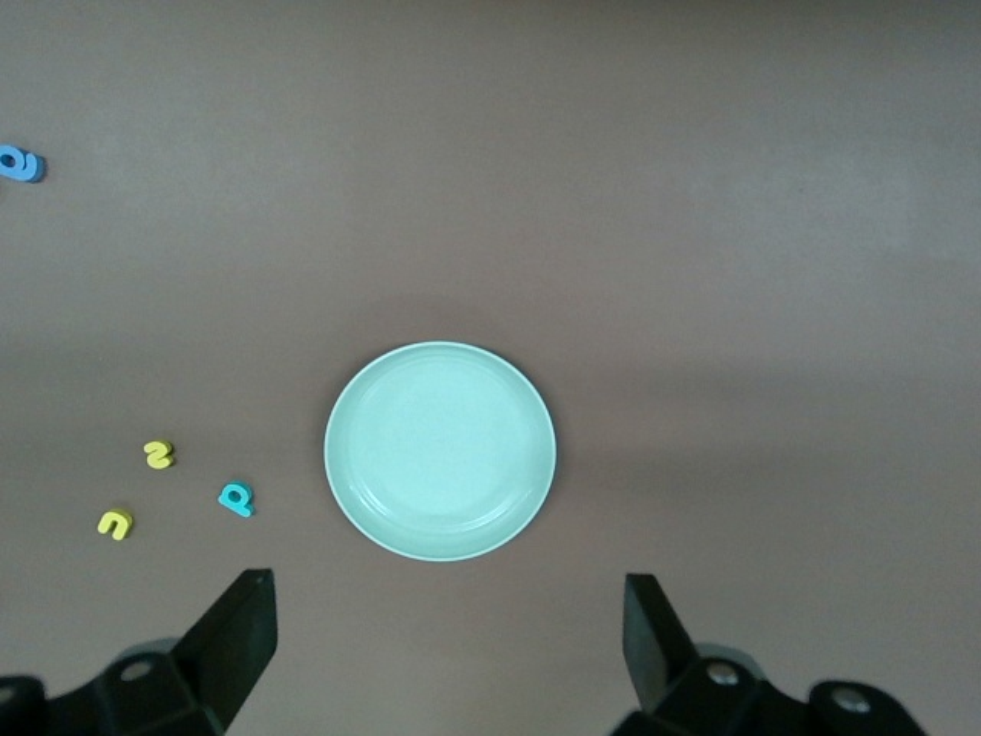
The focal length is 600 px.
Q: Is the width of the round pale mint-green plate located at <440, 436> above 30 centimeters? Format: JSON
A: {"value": false}
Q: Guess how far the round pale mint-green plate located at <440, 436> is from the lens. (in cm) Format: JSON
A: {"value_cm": 52.8}
